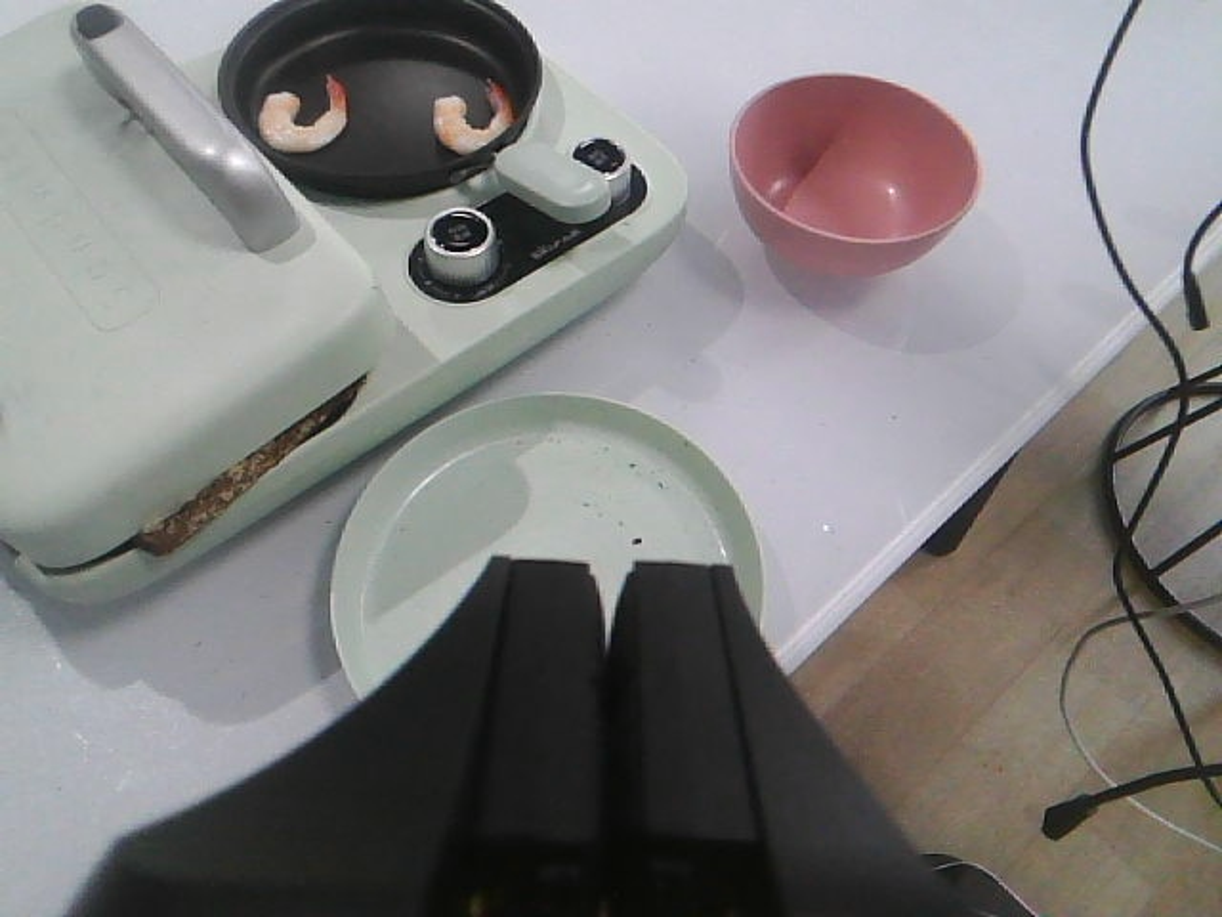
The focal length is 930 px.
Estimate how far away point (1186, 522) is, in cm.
142.1
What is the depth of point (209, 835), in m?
0.064
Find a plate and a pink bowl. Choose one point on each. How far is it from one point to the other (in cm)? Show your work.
Plate: pixel (583, 478), depth: about 44.8 cm
Pink bowl: pixel (854, 172), depth: about 56.4 cm
Offset across the image: about 23.7 cm
Depth offset = 56.4 - 44.8 = 11.6 cm
Total distance = sqrt(offset across the image^2 + depth offset^2) = sqrt(23.7^2 + 11.6^2) = 26.4 cm
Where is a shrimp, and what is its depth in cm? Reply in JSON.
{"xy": [281, 132], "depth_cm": 48.9}
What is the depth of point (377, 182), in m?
0.456
